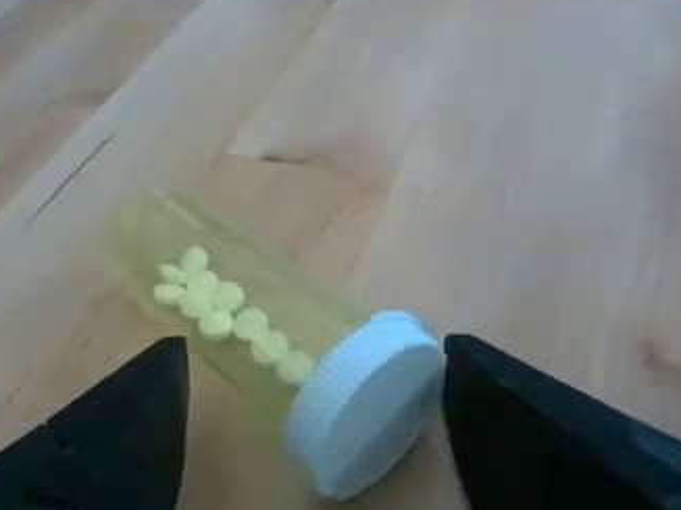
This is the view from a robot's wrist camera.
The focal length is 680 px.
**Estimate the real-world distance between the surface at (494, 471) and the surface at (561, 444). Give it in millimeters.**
17 mm.

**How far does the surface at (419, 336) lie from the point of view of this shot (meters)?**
0.105 m.

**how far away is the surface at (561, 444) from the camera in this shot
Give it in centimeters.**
7.4 cm.

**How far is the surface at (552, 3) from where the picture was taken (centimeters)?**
21.2 cm.

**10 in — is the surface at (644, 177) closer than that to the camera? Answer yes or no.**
Yes.

